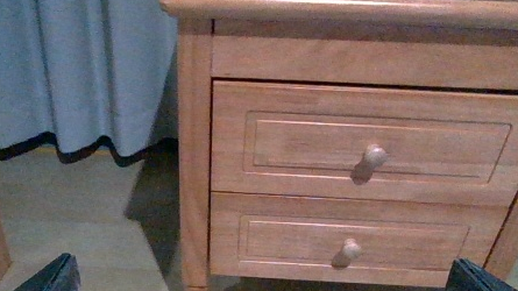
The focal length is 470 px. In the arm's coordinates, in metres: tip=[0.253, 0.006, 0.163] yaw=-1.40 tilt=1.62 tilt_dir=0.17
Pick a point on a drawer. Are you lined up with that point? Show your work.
Drawer: at (285, 139)
Spot straight below the gripper: below the image
Error right in the image ≈ 0.071 m
Error up in the image ≈ 0.400 m
Image right, in the arm's axes = (cos(yaw), sin(yaw)) = (cos(-1.40), sin(-1.40)) = (0.170, -0.985)
Image up, in the arm's axes = (-sin(yaw), cos(yaw)) = (0.985, 0.170)
Move = error right × image right + error up × image up = 0.071 × (0.170, -0.985) + 0.400 × (0.985, 0.170) = (0.406, -0.002) m
Target = tip + move = (0.253, 0.006) + (0.406, -0.002) = (0.659, 0.004) m
Length of the move = √(0.406² + (-0.002)²) = 0.406 m
Lined up (within 0.02 m)? 0.406 ≥ 0.02, so no
